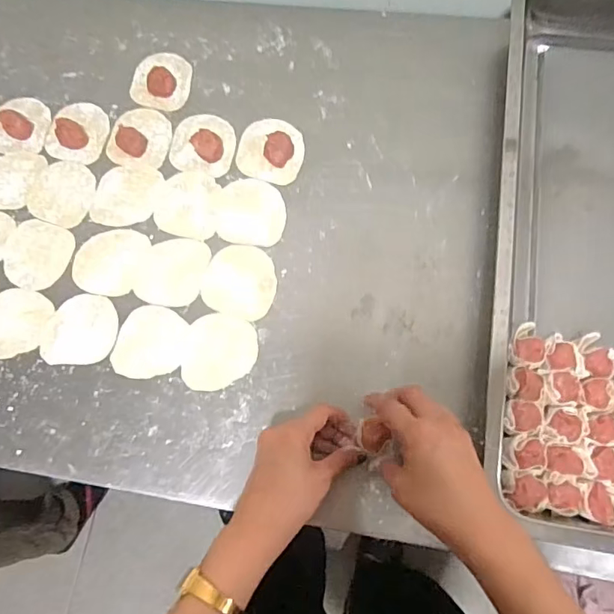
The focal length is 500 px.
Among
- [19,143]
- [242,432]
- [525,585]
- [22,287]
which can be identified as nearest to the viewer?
[525,585]

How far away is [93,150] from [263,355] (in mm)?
324

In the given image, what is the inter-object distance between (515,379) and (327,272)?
206 mm

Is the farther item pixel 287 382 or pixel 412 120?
pixel 412 120

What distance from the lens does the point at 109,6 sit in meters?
0.644

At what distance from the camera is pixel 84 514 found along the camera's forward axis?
1182 millimetres

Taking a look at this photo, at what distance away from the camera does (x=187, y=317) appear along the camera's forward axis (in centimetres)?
51.3

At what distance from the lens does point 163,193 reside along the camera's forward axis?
560mm

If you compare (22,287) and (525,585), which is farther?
(22,287)

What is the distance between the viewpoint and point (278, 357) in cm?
49.3

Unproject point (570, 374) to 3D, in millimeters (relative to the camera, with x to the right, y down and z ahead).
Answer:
(228, 59, 433)

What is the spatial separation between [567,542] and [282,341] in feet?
0.957

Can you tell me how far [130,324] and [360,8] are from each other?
0.487 meters

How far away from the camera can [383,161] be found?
55.6 centimetres

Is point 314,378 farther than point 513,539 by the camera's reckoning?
Yes

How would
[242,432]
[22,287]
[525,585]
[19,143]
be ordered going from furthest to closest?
[19,143], [22,287], [242,432], [525,585]

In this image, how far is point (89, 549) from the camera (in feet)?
3.875

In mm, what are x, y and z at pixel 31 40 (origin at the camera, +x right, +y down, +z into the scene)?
(-357, -345, 644)

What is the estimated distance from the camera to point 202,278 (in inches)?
20.65

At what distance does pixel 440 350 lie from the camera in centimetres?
48.3

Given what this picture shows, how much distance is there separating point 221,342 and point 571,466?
330 mm

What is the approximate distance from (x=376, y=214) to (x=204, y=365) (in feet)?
0.786

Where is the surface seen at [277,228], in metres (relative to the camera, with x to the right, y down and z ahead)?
(-0.032, -0.084, 0.536)
